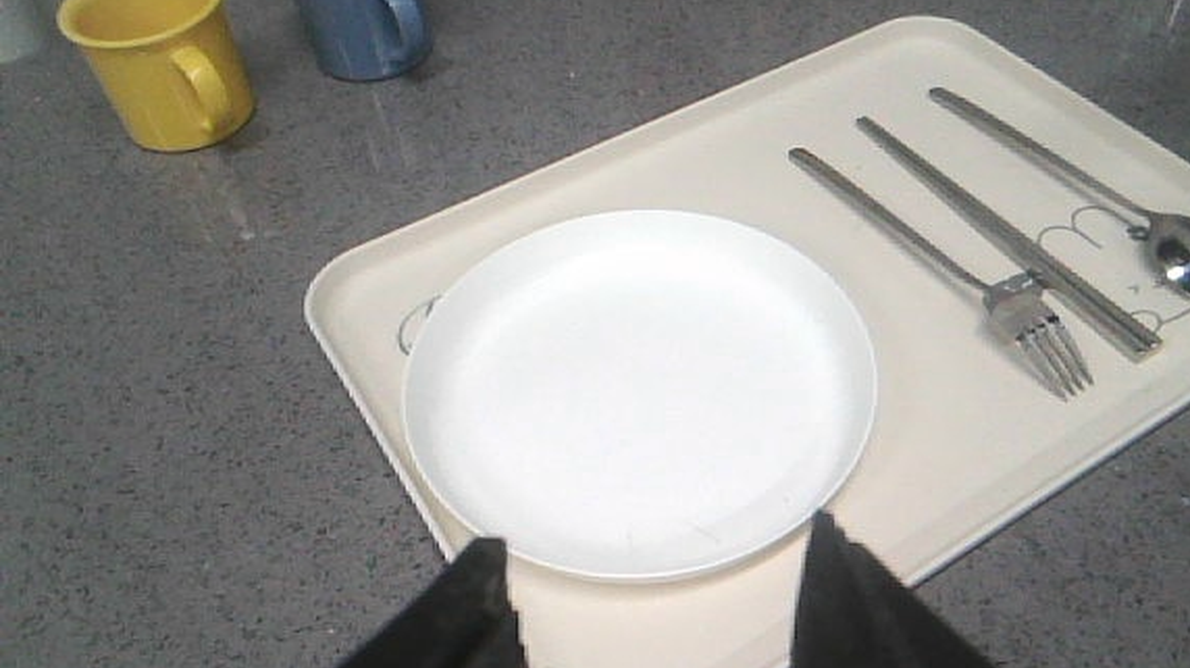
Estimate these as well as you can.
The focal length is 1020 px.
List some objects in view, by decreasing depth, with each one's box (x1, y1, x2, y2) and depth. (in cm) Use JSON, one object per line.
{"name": "silver knife", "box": [857, 117, 1163, 360], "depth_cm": 41.8}
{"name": "silver fork", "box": [788, 148, 1092, 400], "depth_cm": 41.5}
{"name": "white plate", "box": [404, 210, 876, 581], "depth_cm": 41.0}

